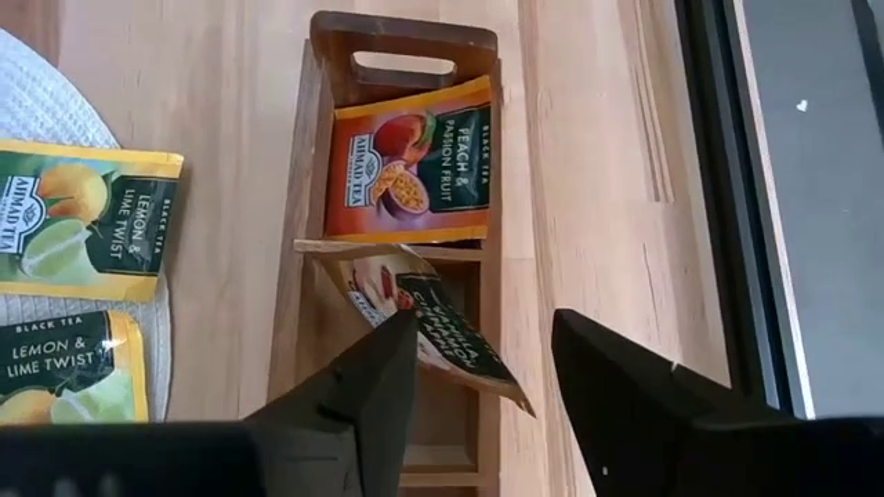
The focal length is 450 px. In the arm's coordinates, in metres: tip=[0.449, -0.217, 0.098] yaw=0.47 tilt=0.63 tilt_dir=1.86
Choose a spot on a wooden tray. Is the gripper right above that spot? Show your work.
Wooden tray: pixel (307, 262)
Where the gripper would land: (471, 335)
Gap right in the image ≈ -0.056 m
Gap up in the image ≈ 0.026 m
Image right, in the arm's axes = (cos(yaw), sin(yaw)) = (cos(0.47), sin(0.47)) = (0.892, 0.453)
Image up, in the arm's axes = (-sin(yaw), cos(yaw)) = (-0.453, 0.892)
Move = gap right × image right + gap up × image up = -0.056 × (0.892, 0.453) + 0.026 × (-0.453, 0.892) = (-0.062, -0.002) m
Goal = tip + move = (0.449, -0.217) + (-0.062, -0.002) = (0.387, -0.219) m
Length of the move = √((-0.062)² + (-0.002)²) = 0.062 m
Lined up (within 0.02 m)? 0.062 ≥ 0.02, so no
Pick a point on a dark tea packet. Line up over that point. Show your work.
Dark tea packet: pixel (441, 320)
Where the gripper would land: (471, 335)
Gap right in the image ≈ -0.010 m
Gap up in the image ≈ 0.004 m
Image right, in the arm's axes = (cos(yaw), sin(yaw)) = (cos(0.47), sin(0.47)) = (0.892, 0.453)
Image up, in the arm's axes = (-sin(yaw), cos(yaw)) = (-0.453, 0.892)
Move = gap right × image right + gap up × image up = -0.010 × (0.892, 0.453) + 0.004 × (-0.453, 0.892) = (-0.011, -0.001) m
Goal = tip + move = (0.449, -0.217) + (-0.011, -0.001) = (0.438, -0.218) m
Length of the move = √((-0.011)² + (-0.001)²) = 0.011 m
Lined up before moving (within 0.02 m)? 0.011 < 0.02, so yes
